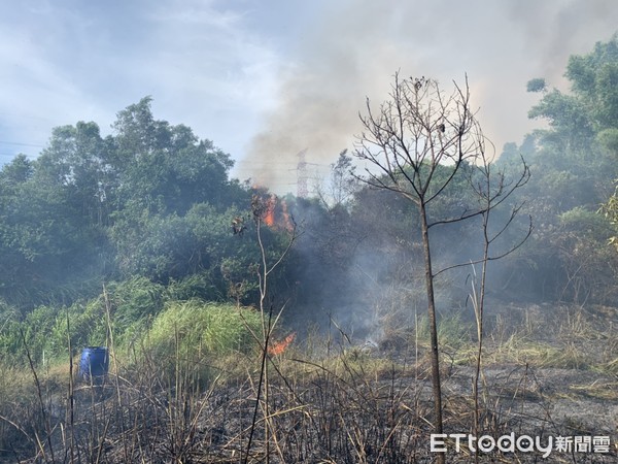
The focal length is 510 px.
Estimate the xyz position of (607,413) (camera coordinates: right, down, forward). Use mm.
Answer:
(3229, 1969, 5535)

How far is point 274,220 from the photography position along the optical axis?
1712cm

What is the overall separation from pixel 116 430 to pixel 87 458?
1.09m

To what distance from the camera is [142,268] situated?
12555mm

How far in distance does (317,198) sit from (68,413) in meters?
14.3

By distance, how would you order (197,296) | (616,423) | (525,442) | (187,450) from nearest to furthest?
(187,450) < (525,442) < (616,423) < (197,296)

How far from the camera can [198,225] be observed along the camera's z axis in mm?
13109

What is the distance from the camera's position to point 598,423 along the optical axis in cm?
519

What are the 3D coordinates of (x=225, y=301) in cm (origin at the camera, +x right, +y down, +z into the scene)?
(-197, 163, 1200)

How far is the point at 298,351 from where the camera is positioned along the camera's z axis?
7.72 m

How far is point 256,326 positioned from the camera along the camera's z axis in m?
9.49

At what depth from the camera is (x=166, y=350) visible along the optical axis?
25.8ft

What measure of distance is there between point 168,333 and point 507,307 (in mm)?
8782

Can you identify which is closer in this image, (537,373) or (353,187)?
(537,373)

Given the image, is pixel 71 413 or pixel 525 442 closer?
pixel 71 413

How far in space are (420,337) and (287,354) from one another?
4.33m

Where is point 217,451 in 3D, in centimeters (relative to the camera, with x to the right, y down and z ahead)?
(-69, 165, 386)

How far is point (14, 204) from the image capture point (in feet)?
43.6

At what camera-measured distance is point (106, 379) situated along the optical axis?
6.62 meters

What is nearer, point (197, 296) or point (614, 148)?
point (197, 296)

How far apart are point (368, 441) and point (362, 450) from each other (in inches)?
29.6

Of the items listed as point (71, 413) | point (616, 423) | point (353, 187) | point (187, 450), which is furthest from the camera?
point (353, 187)

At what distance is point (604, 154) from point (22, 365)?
61.2 ft
